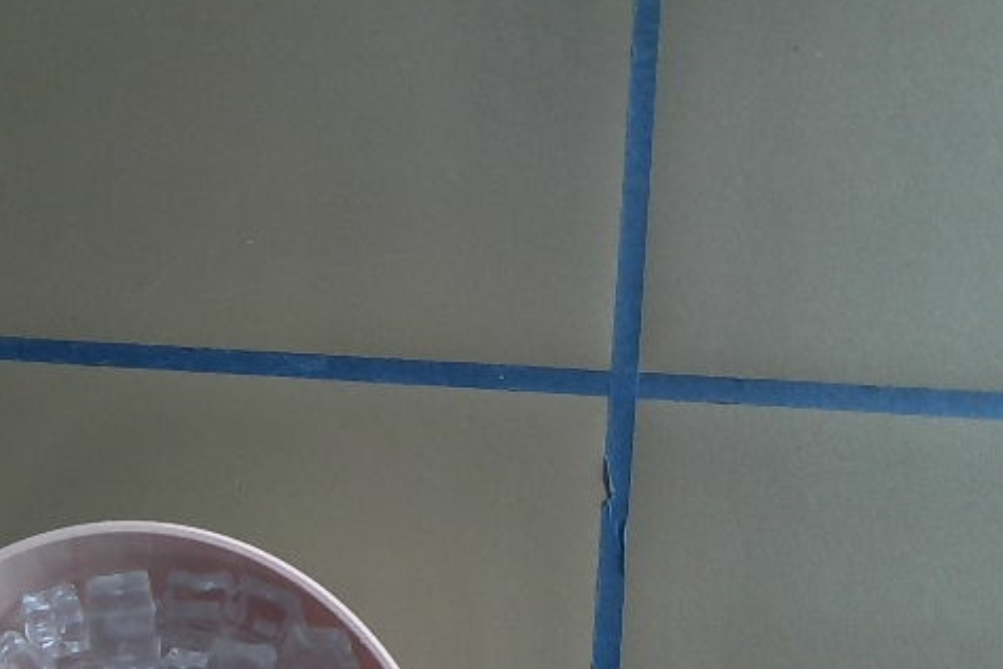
Tell me the width of the ice cube near <53, 610> in the real world. Report lengths in m. Number only.
0.021
